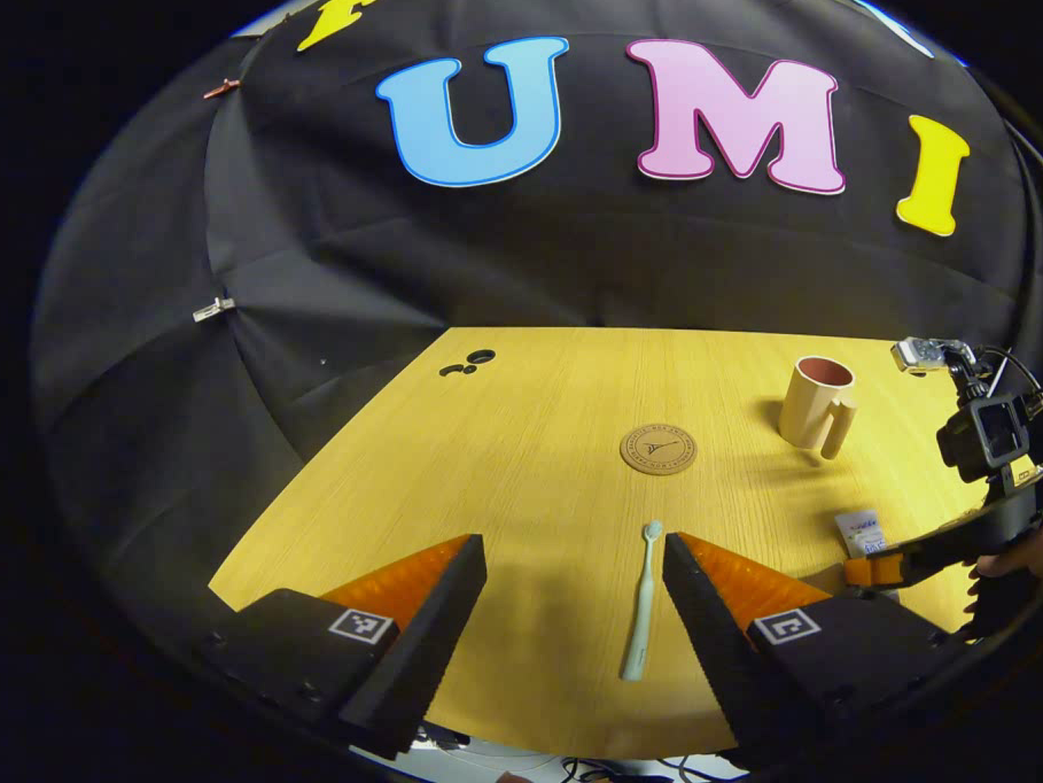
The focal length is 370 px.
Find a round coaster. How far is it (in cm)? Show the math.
Location: (658, 450)
Edge pixels: (620, 450), (697, 450)
Size in pixels = 697 - 620 = 77 px
Actual size: about 9.0 cm
Distance from the camera = focal length * actual size / size in pixels = 370 * 9.0 / 77 = 43.2 cm
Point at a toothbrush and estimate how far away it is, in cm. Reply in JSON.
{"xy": [645, 598], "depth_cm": 23.9}
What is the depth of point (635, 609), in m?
0.234
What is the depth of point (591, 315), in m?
0.696
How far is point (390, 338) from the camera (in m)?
0.713
